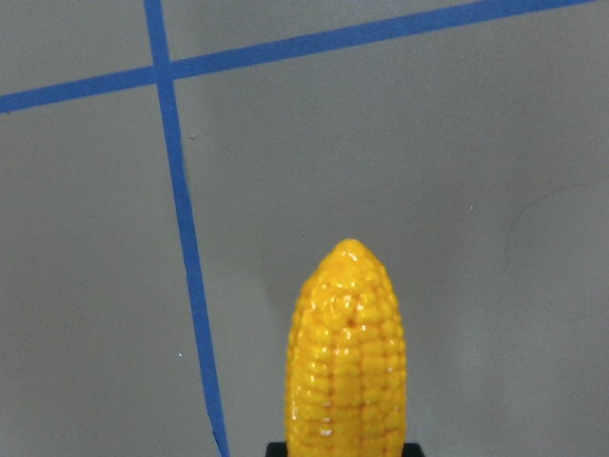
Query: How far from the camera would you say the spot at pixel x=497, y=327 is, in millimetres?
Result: 238 millimetres
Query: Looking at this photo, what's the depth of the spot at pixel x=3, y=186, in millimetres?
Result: 271 millimetres
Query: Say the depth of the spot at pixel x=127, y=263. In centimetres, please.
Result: 26.5 centimetres
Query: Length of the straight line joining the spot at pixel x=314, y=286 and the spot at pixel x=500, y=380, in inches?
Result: 6.1 inches
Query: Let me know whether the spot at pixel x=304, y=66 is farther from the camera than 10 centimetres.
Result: Yes
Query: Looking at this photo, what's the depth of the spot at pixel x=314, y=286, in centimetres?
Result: 14.5 centimetres
